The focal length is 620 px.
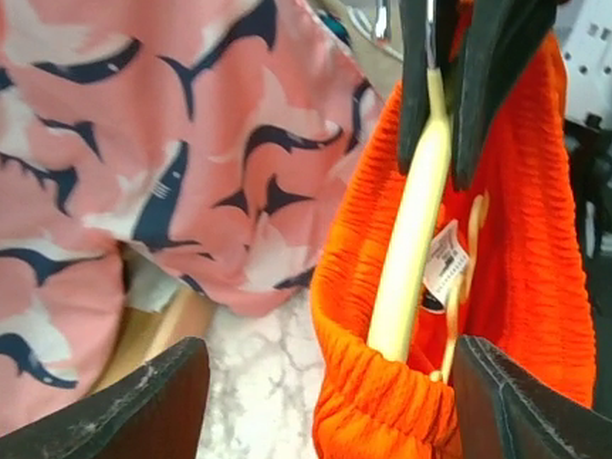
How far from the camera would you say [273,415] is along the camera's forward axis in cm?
53.9

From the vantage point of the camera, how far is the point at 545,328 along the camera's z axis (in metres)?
0.258

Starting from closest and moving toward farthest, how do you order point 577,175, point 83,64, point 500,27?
point 500,27 < point 83,64 < point 577,175

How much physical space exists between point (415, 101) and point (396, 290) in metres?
0.060

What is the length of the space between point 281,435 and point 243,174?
22.5cm

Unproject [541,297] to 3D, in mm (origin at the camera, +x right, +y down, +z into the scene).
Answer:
(103, 30, 259)

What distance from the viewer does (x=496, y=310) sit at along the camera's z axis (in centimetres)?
27.5

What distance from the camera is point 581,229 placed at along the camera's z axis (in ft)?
1.904

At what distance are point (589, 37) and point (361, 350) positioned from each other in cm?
42.5

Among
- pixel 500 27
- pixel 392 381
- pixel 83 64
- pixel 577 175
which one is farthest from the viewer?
pixel 577 175

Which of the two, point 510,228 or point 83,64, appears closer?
point 510,228

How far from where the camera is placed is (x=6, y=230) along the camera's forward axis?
531 millimetres

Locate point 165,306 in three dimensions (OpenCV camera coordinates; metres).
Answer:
(-0.136, 0.076, 0.612)

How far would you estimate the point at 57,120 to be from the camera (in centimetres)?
47.3

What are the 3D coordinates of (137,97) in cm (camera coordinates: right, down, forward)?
(-11.6, -9.1, 44.5)

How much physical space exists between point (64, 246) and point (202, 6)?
22.6cm

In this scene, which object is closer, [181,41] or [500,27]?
[500,27]

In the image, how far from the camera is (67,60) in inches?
16.27

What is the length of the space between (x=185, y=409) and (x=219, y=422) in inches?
17.34

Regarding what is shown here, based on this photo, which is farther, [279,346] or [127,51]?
[279,346]

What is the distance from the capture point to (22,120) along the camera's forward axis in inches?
19.01

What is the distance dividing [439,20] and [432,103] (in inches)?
0.92

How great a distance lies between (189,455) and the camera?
132 mm
